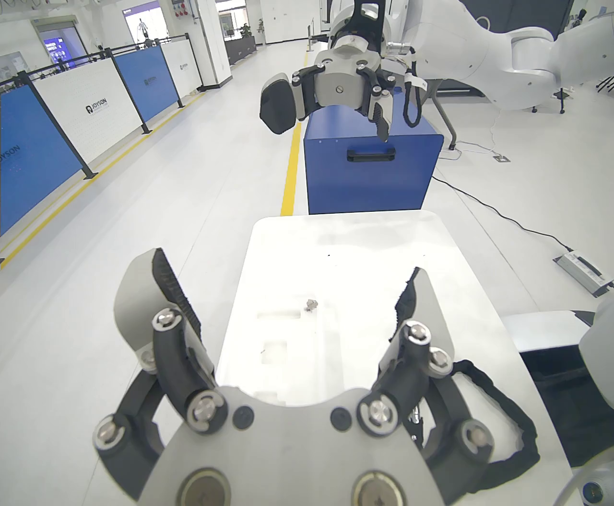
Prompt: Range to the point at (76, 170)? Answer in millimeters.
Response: roughly 2521 mm

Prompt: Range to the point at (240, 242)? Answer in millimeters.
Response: roughly 1608 mm

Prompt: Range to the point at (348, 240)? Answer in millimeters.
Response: roughly 680 mm

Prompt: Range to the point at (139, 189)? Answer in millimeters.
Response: roughly 2299 mm

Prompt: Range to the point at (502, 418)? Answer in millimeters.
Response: roughly 349 mm

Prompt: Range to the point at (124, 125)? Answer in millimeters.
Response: roughly 3160 mm

